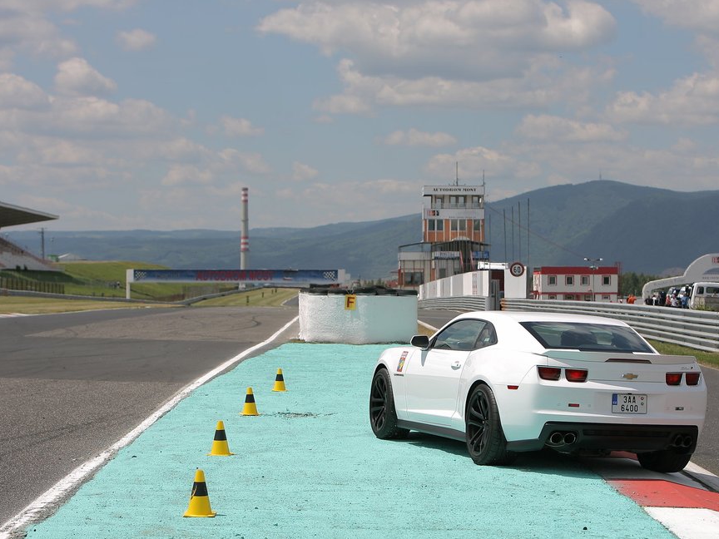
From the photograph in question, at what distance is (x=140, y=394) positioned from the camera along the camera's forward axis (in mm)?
13993

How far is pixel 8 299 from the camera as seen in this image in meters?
73.1

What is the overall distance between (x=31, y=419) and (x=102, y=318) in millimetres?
27711

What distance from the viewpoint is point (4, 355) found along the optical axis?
806 inches

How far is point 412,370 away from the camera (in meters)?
9.83

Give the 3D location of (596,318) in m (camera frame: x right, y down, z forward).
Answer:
(2.06, 0.43, 9.11)

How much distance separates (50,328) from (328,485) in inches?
1018

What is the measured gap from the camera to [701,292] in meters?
58.6

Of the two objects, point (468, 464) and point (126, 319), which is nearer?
point (468, 464)

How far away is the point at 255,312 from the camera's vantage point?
167 ft

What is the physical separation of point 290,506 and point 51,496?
170cm

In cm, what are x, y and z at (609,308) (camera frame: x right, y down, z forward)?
(751, 116, 3146)

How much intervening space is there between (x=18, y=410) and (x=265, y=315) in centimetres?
3393

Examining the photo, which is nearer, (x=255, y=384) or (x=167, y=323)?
(x=255, y=384)

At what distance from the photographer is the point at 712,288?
58.7 m

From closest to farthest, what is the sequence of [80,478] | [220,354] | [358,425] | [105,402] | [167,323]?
[80,478] < [358,425] < [105,402] < [220,354] < [167,323]

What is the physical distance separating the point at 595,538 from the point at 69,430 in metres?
6.26

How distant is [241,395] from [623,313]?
19.4 meters

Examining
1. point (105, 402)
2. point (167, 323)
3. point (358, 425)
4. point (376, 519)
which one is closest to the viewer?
point (376, 519)

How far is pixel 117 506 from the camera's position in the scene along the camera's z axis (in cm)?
679

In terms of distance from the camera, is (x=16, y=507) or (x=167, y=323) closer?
(x=16, y=507)

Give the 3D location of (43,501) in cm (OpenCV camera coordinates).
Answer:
(-212, 155, 704)

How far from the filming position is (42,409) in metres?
12.3
